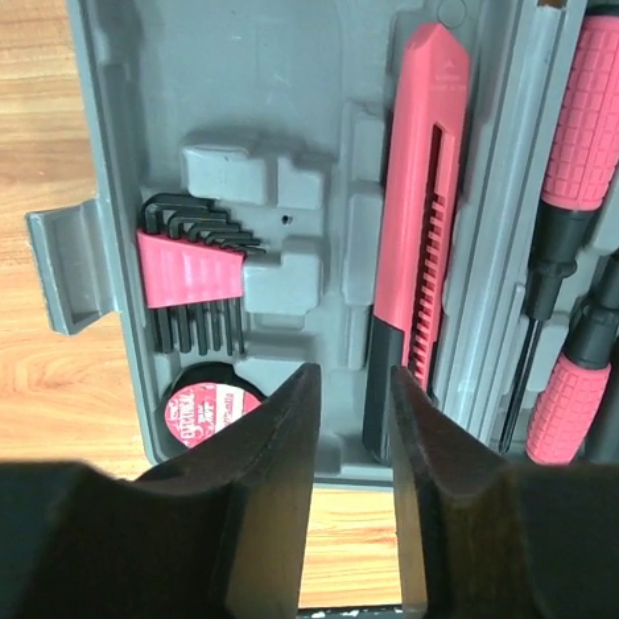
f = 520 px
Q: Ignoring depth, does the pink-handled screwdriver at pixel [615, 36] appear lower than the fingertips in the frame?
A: no
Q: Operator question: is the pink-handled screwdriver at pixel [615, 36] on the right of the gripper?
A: yes
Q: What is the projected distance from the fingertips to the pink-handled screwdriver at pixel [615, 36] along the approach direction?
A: 0.064 meters
